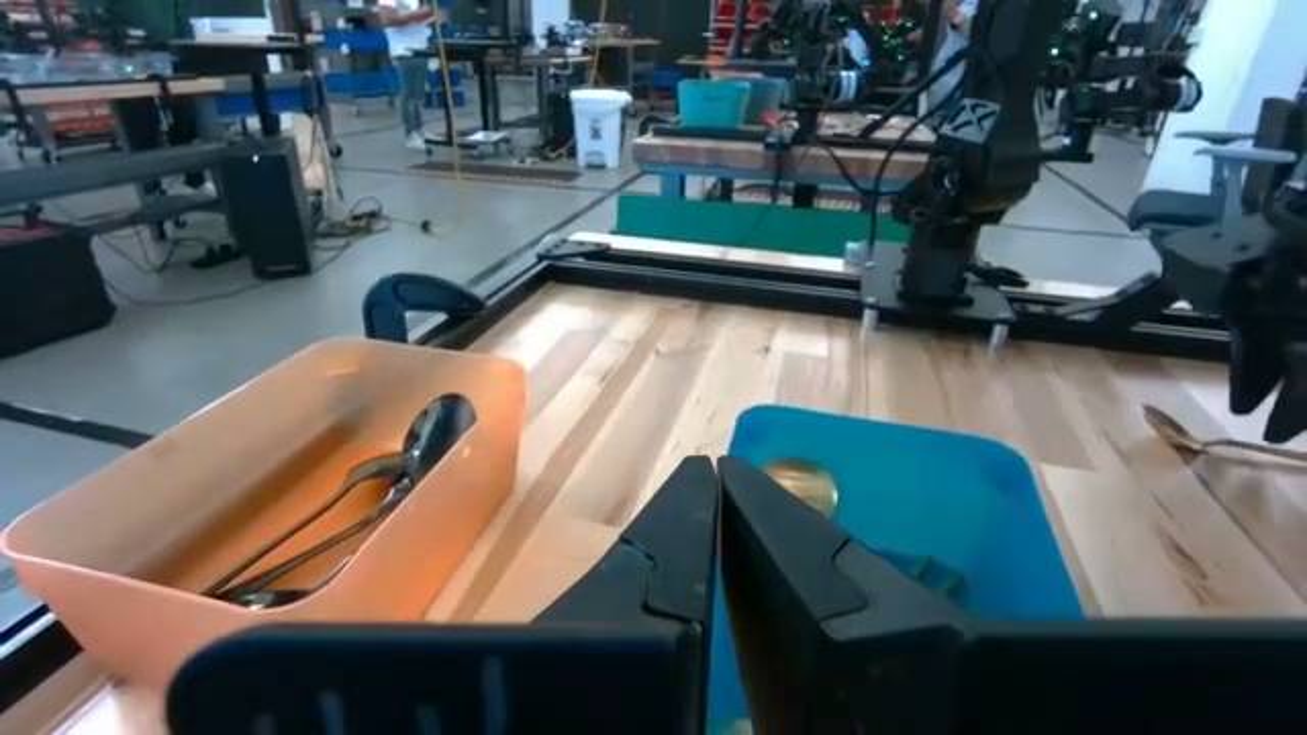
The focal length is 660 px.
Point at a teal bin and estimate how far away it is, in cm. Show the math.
Location: (709, 99)
Edges: (679, 104), (746, 104)
Size in the image = 746 - 679 = 67 px
Real size ≈ 18.4 cm
Depth = focal length · real size / size in the image = 660 · 18.4 / 67 = 181.3 cm
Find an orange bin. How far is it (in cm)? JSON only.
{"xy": [129, 542], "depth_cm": 27.3}
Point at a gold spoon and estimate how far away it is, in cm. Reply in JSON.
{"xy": [1169, 427], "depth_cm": 43.9}
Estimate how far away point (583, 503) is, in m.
0.361
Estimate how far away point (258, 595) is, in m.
0.286
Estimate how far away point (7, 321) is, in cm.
237.5
